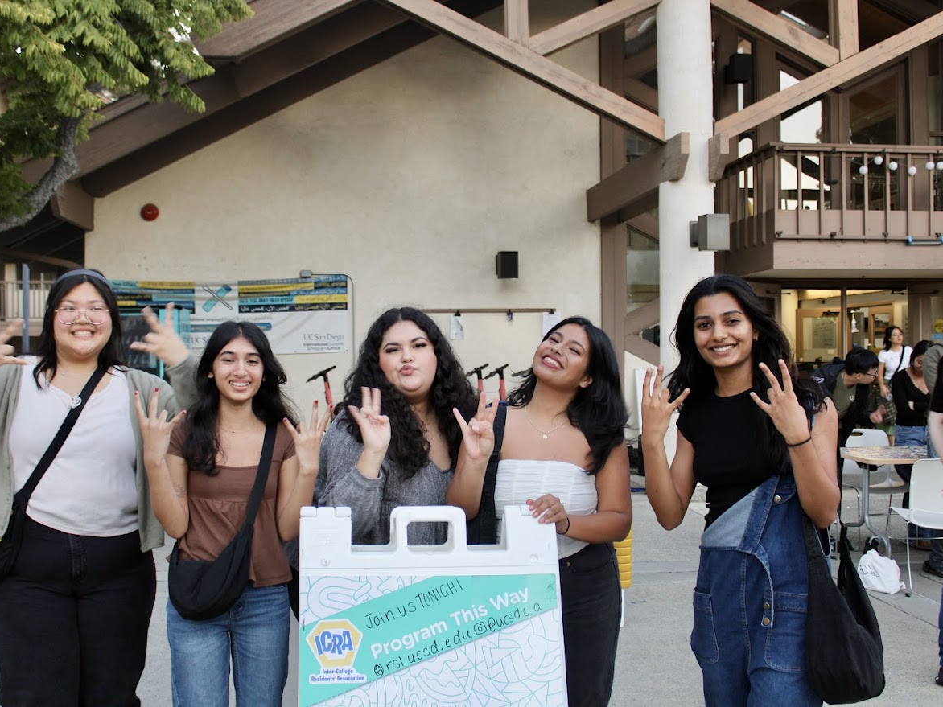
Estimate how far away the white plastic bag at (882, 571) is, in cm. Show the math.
Edges: (857, 571), (900, 572)
Real size ≈ 26.0 cm
Size in the image = √((900 - 857)² + (572 - 571)²) = 43 px
Focal length ≈ 780 px
Distance from the camera = focal length × real size / size in the image = 780 × 26.0 / 43 = 471.6 cm
